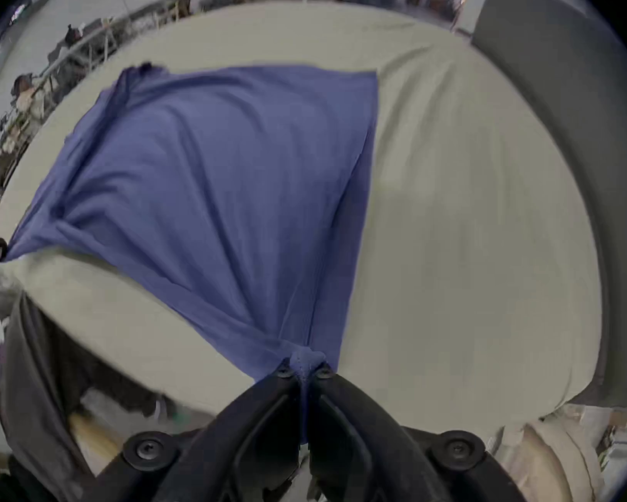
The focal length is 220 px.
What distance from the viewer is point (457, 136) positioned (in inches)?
8.66

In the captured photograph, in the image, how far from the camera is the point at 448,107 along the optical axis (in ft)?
0.808

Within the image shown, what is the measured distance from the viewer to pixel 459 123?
0.766 feet

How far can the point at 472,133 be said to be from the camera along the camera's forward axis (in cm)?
22.9

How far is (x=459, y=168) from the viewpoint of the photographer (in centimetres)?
20.2

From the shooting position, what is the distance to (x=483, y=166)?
0.682 feet

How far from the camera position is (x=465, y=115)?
0.804 ft
